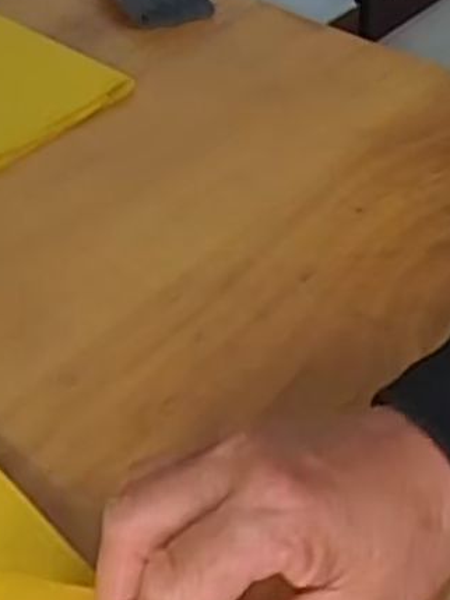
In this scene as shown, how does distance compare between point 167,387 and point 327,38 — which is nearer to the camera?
point 167,387

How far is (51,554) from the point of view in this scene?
1.103 ft

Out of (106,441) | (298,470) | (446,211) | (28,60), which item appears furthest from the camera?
(28,60)

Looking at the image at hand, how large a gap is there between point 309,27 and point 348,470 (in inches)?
16.86

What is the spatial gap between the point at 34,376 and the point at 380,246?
0.612ft

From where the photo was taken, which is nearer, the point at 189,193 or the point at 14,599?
the point at 14,599

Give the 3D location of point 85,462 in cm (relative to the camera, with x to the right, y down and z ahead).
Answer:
(-5.7, 6.5, 37.6)

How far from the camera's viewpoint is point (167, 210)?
48.0 centimetres

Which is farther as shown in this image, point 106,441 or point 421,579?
point 106,441

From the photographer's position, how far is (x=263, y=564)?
273 millimetres

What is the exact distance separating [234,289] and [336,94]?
184 mm

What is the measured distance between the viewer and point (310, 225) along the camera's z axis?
1.550 ft

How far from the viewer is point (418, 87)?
1.868 ft

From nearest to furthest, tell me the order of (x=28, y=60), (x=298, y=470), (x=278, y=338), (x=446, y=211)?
1. (x=298, y=470)
2. (x=278, y=338)
3. (x=446, y=211)
4. (x=28, y=60)

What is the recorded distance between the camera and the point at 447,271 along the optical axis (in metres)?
0.45

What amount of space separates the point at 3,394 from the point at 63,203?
12.5 cm

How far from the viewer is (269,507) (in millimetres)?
273

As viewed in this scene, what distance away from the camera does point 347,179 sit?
50.3cm

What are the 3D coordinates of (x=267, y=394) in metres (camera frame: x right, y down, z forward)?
(0.019, 0.040, 0.403)

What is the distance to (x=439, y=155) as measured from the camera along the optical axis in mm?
517

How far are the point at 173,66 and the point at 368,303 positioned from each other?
24.1 centimetres

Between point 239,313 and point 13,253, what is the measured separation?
0.13 m

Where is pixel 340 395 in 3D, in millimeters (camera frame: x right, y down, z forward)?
(51, 41, 402)
